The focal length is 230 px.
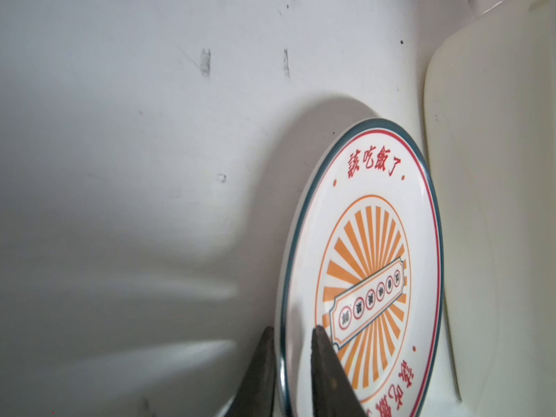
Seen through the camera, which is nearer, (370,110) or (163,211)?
(163,211)

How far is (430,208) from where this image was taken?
0.538 feet

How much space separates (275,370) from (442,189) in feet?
0.673

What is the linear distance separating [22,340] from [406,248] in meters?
0.180

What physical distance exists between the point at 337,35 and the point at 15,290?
15.8cm

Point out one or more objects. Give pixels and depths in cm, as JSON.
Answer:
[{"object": "sunburst plate", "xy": [368, 252], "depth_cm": 13.4}]

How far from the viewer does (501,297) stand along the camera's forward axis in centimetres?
18.7

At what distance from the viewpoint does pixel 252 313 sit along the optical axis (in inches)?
3.69

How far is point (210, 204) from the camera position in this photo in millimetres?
81

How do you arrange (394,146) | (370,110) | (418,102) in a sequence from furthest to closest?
1. (418,102)
2. (370,110)
3. (394,146)

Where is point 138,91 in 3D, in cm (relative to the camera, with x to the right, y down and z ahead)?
(-3.8, -3.1, 6.7)

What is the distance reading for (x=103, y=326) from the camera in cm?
6.4

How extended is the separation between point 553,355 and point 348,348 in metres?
0.183

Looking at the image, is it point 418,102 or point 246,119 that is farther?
point 418,102

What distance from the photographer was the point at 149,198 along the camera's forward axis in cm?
7.0

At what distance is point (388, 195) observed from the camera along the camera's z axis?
0.469 ft

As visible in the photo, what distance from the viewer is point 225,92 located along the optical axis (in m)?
0.083

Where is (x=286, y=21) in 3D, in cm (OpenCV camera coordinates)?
(0.4, -7.8, 10.2)
